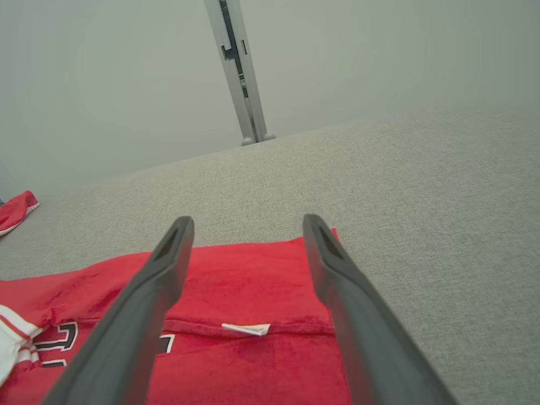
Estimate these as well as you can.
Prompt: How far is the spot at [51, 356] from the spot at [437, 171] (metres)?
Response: around 0.418 m

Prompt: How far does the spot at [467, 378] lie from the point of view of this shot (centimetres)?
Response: around 17.4 cm

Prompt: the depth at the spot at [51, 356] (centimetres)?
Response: around 21.7 cm

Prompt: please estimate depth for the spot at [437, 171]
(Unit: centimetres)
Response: around 31.9 cm

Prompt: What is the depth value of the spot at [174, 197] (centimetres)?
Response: around 37.8 cm

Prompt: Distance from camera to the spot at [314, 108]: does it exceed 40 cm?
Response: yes

